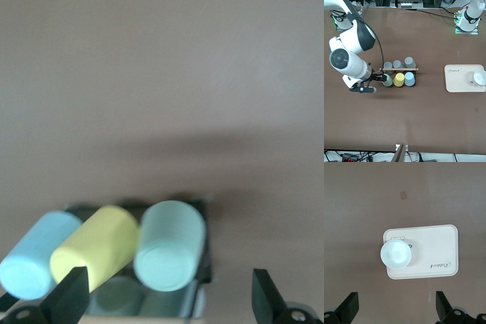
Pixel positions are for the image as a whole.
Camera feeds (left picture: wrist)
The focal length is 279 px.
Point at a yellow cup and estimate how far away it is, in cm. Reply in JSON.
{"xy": [97, 248], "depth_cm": 29.7}
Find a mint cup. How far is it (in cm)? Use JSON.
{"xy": [170, 245], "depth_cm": 27.5}
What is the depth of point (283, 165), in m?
0.381
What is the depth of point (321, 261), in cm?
40.6
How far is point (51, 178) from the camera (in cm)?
43.8
